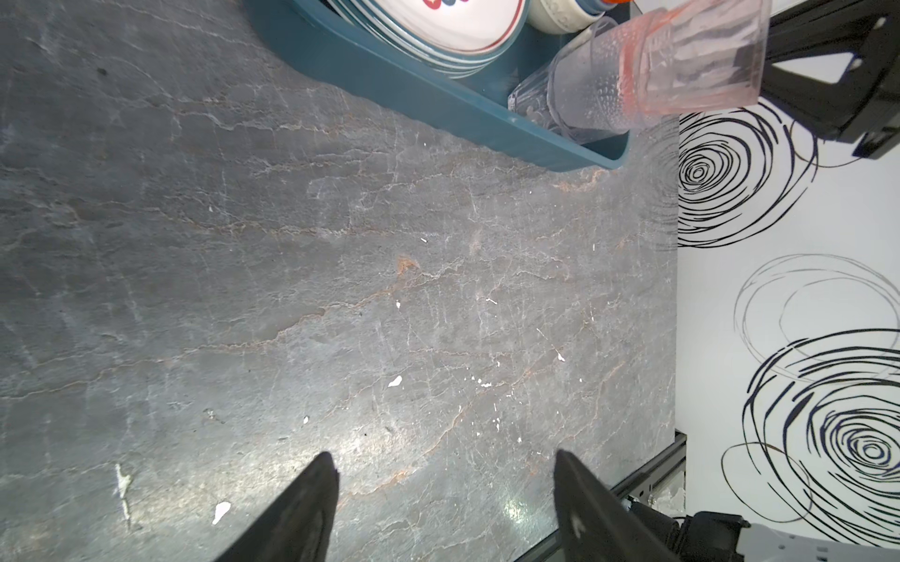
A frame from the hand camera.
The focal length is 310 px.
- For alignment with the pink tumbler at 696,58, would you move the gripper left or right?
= right
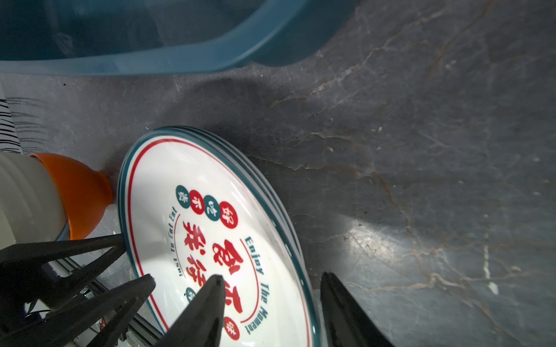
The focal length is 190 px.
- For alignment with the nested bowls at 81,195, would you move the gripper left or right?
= left
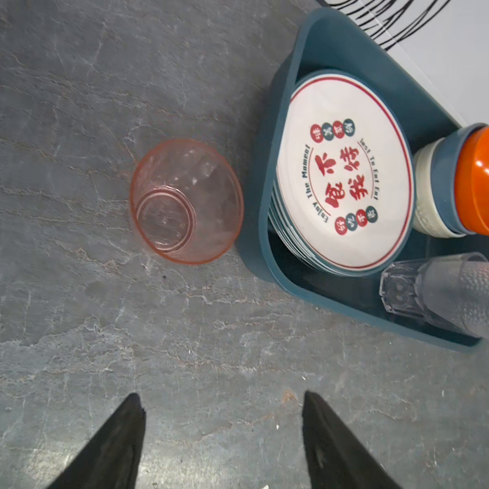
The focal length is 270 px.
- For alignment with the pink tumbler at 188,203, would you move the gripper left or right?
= left
